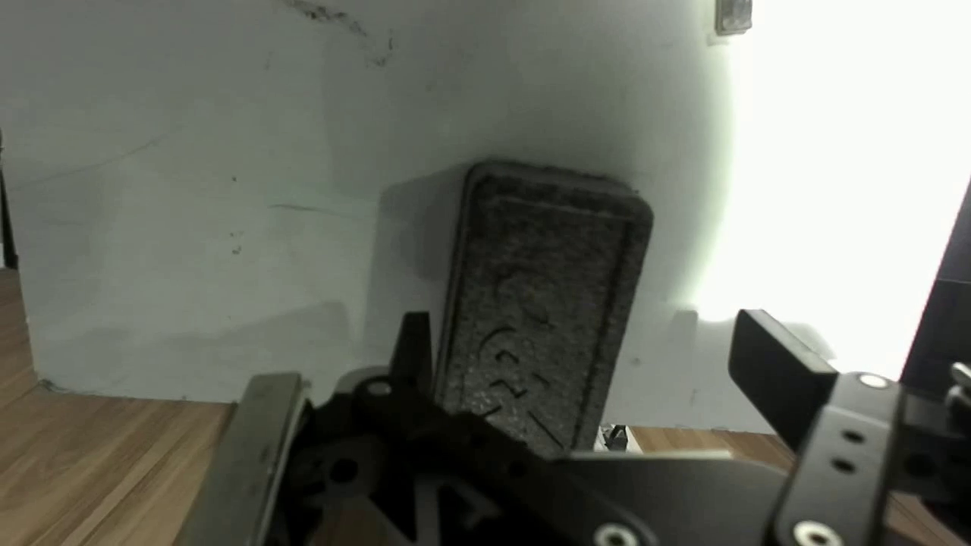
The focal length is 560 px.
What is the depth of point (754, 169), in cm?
17.5
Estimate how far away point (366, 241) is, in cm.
17.8
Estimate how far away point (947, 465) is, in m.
0.111
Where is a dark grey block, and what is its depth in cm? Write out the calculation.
Location: (554, 224)
Endpoints: (449, 293), (625, 326)
Size in pixels = √((625 − 449)² + (326 − 293)²) = 179 px
Real size ≈ 5.3 cm
Distance = focal length × real size / size in pixels = 560 × 5.3 / 179 = 16.6 cm
